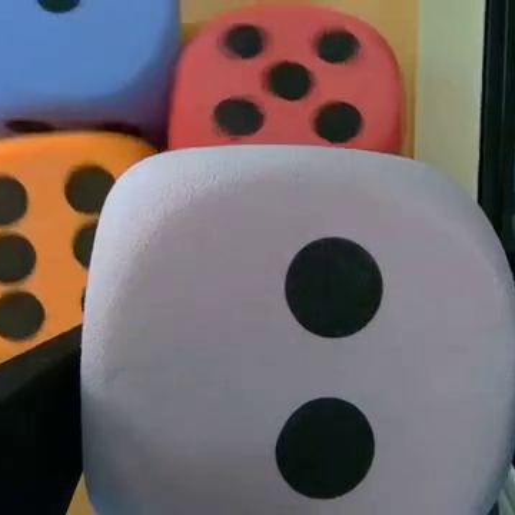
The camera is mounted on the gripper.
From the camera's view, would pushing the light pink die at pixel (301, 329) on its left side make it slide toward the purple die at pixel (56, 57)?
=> no
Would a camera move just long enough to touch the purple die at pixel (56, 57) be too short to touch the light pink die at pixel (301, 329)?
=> no
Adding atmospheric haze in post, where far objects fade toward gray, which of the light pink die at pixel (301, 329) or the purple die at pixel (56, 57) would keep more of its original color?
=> the light pink die
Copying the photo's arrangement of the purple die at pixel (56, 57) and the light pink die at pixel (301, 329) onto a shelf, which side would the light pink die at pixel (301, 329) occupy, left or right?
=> right
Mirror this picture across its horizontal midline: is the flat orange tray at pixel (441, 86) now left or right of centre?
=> right
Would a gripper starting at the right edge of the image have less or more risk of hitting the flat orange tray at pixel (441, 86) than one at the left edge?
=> more
